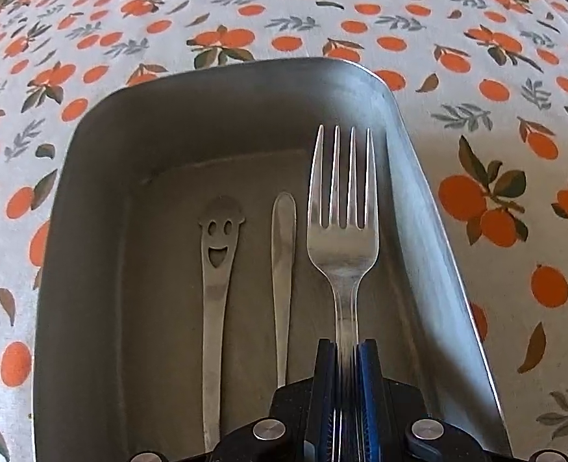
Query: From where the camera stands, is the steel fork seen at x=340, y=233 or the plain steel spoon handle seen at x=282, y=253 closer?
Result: steel fork
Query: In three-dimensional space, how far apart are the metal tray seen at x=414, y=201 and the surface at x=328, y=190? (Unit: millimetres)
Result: 37
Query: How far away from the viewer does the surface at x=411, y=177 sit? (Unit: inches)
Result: 4.9
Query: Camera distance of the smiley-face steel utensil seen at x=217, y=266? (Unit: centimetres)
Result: 16.2
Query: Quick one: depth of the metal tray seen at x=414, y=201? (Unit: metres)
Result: 0.125
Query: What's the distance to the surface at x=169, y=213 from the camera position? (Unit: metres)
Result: 0.179
